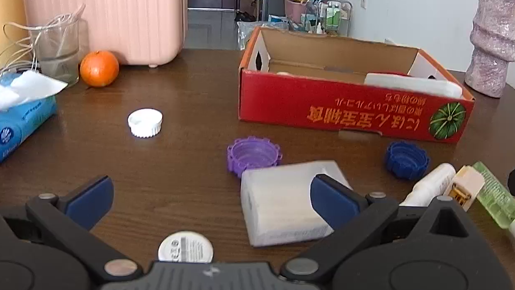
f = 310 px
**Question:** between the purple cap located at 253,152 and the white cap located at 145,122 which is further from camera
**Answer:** The white cap.

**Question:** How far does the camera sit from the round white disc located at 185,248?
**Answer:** Approx. 213 mm.

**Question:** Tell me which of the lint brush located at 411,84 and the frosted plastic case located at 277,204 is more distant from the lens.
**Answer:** The lint brush.

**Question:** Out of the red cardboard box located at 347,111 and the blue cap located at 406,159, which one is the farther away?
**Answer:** The red cardboard box.

